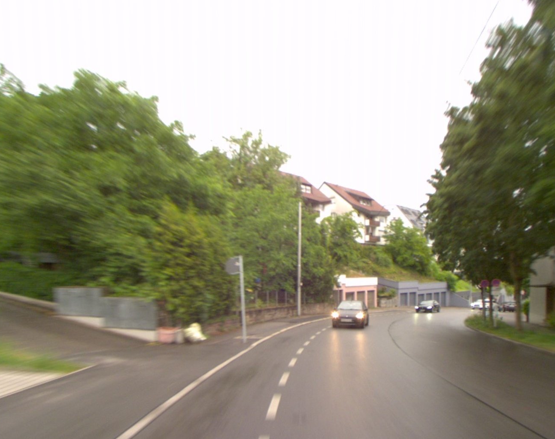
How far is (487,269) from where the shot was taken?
24478 mm

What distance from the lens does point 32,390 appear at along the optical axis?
6.28 metres

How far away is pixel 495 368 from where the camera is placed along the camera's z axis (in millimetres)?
9072

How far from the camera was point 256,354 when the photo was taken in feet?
36.2

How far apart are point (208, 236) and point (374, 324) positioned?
12325 millimetres

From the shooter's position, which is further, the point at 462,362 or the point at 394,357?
the point at 394,357

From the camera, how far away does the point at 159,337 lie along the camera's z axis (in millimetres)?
11866

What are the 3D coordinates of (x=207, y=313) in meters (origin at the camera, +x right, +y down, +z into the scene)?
(-2.55, 3.45, 13.97)

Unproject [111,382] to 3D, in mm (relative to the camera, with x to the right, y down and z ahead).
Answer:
(-3177, 3092, 6999)

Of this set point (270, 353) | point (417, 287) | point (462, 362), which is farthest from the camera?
point (417, 287)

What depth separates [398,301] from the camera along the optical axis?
5749 cm

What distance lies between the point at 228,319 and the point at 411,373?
34.6ft

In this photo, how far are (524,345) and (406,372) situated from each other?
815cm

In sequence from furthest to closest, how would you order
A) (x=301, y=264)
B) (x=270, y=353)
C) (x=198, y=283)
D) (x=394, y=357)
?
(x=301, y=264) > (x=198, y=283) > (x=270, y=353) > (x=394, y=357)

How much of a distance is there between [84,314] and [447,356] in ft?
40.4

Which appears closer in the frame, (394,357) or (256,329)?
(394,357)

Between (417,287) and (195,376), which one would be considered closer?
(195,376)

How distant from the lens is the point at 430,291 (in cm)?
6490

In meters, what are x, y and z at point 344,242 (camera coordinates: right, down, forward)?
(8.29, 2.95, 49.06)

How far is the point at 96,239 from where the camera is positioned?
1458 cm

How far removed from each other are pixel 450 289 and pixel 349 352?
6756 centimetres

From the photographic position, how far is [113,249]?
13.7 meters

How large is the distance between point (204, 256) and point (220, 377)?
6957mm
